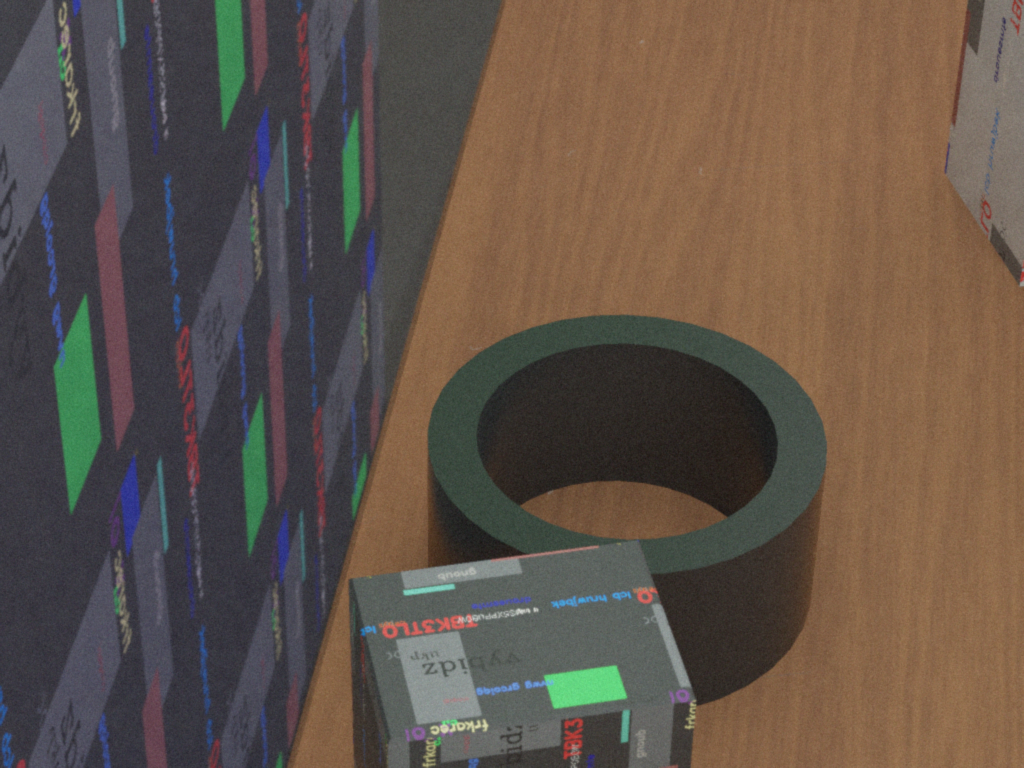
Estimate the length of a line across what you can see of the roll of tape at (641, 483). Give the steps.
True span ≈ 10.5 cm
Edge pixels: (447, 383), (813, 572)
Apparent span = √((813 - 447)² + (572 - 383)²) = 412 px
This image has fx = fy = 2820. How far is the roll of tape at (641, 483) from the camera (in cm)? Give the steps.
Distance from the camera = focal length × true span / apparent span = 2820 × 10.5 / 412 = 71.9 cm
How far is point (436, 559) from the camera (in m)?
0.715
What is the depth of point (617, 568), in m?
0.629
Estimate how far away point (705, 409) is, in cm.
74.4
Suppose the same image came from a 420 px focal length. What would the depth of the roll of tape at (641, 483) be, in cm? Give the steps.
Distance from the camera = focal length × true span / apparent span = 420 × 10.5 / 412 = 10.7 cm
